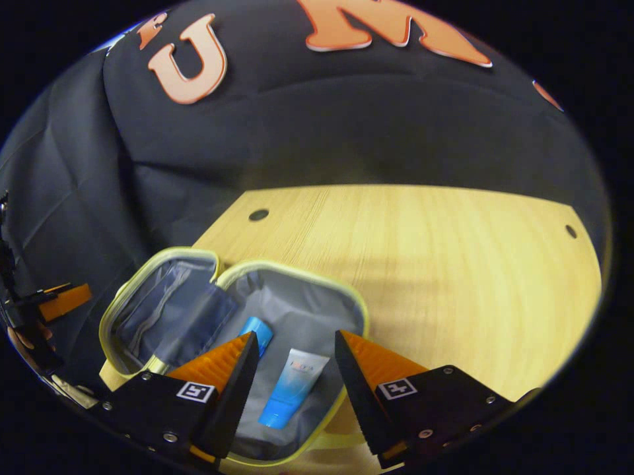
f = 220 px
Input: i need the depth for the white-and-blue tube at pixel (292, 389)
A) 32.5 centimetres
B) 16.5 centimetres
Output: B)
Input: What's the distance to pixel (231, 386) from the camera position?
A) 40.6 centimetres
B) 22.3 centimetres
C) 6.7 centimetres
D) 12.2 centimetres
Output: C)
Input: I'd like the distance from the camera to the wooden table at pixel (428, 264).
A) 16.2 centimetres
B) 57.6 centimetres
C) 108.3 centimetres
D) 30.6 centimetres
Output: D)
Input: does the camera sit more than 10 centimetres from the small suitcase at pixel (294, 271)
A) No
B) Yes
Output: B)
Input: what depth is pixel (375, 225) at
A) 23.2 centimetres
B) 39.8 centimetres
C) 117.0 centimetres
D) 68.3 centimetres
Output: B)
